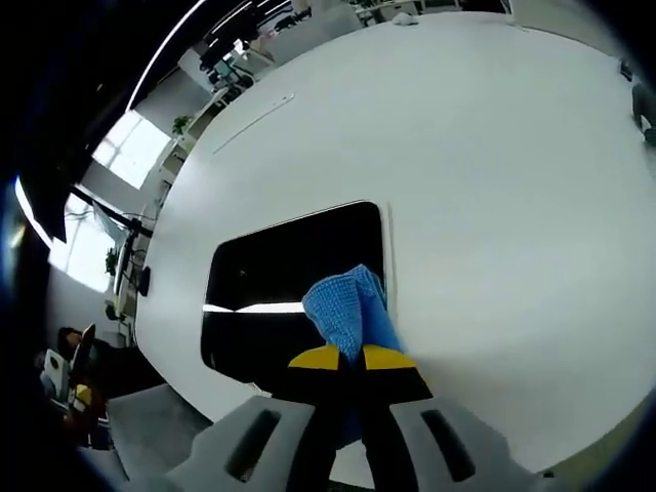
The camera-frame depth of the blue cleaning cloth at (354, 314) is 9.8 centimeters.
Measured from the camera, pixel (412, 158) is 16.9 centimeters away.
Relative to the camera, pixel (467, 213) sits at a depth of 13.0 centimeters.
